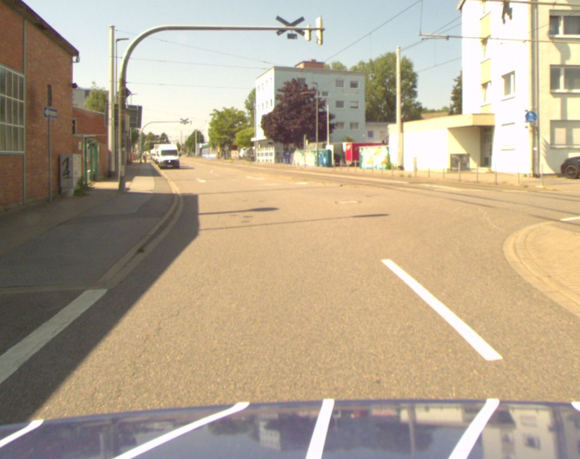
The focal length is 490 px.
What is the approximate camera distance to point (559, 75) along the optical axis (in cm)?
2246

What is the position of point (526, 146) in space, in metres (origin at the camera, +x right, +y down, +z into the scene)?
(11.90, -4.09, 22.99)

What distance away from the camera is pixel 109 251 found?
8.52 meters

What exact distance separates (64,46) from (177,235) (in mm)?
9362

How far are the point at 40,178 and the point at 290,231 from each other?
770 cm

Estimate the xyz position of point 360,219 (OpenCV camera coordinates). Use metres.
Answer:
(1.73, -0.27, 11.54)

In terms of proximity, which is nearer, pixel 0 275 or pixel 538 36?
pixel 0 275

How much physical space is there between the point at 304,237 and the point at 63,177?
10190 mm

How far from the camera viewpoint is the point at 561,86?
2244 centimetres

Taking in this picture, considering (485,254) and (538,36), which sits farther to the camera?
(538,36)

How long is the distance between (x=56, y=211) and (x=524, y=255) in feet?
36.8

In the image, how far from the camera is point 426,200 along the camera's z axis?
15.0 metres

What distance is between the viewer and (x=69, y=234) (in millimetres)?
9812

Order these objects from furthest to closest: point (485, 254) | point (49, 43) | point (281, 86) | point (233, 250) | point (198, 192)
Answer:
point (281, 86), point (198, 192), point (49, 43), point (233, 250), point (485, 254)

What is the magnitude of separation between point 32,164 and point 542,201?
14.9 metres

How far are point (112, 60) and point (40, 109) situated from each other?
16.6 meters

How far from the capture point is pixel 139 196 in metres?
18.1

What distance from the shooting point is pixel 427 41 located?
55.1 feet

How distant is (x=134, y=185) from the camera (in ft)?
82.0

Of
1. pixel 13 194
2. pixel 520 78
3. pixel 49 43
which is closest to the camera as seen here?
pixel 13 194

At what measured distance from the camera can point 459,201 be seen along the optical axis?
14.4m

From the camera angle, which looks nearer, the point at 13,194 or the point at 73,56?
the point at 13,194

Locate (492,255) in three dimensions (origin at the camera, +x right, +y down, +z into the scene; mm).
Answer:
(3070, 367, 7188)
